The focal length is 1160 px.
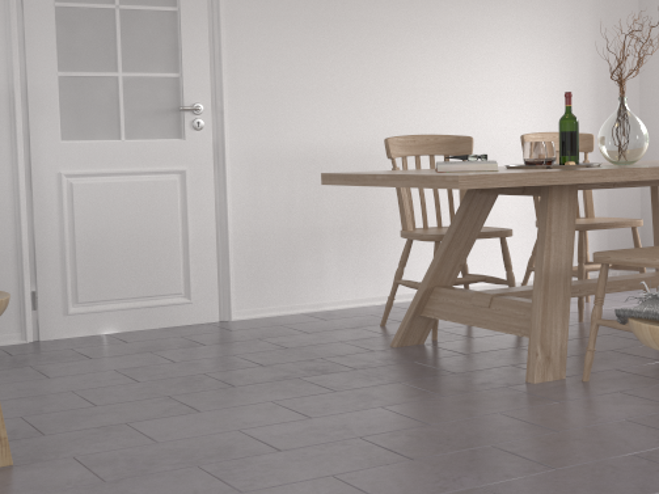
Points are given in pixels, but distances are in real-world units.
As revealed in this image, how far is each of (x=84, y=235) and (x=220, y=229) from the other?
2.24 feet

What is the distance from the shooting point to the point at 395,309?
6.04 m

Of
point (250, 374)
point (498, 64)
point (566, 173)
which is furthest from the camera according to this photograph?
point (498, 64)

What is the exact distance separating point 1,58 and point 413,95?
216cm

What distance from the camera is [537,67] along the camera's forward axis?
6664 mm

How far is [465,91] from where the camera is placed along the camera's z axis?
21.1 feet

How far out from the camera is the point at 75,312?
18.0 ft

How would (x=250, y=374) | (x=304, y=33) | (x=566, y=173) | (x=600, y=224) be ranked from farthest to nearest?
(x=304, y=33), (x=600, y=224), (x=250, y=374), (x=566, y=173)

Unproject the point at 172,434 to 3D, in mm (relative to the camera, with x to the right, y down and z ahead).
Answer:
(-472, 565, 3558)

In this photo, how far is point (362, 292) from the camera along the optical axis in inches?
244

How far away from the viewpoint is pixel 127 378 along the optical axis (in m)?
4.47

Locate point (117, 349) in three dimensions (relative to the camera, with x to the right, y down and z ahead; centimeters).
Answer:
(-92, 44, 513)

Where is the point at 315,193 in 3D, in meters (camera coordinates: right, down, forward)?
(-0.07, -0.28, 6.04)

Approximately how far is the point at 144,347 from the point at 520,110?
2706 mm

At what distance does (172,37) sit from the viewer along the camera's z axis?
566 centimetres

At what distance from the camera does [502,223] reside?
6.61m

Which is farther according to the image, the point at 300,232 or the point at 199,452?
the point at 300,232

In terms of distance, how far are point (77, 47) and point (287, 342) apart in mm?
1687

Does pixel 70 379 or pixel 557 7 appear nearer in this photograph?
pixel 70 379

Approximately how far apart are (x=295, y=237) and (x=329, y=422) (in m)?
2.46

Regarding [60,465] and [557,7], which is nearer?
[60,465]

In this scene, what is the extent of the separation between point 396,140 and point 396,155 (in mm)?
72

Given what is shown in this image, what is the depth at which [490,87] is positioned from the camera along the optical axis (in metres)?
6.52
